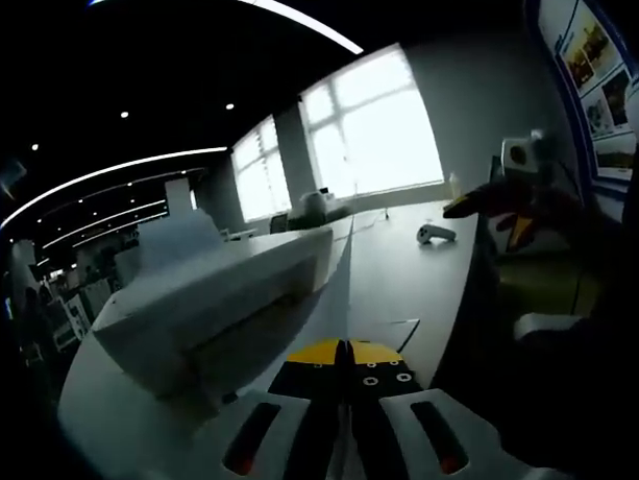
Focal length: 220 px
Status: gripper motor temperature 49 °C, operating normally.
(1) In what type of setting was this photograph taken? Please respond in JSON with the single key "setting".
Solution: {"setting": "indoor room"}
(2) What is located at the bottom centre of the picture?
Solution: It is a gripper with black and yellow fingertips.
(3) Depth to pixel (335, 185), please. (in feet) Round it.
Solution: 10
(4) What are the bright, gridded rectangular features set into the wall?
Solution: Windows
(5) Could you estimate how far pixel (436, 109) is from the camera (feet)? Round it.
Solution: 6
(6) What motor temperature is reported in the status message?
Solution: The reported gripper motor temperature is 49 °C.
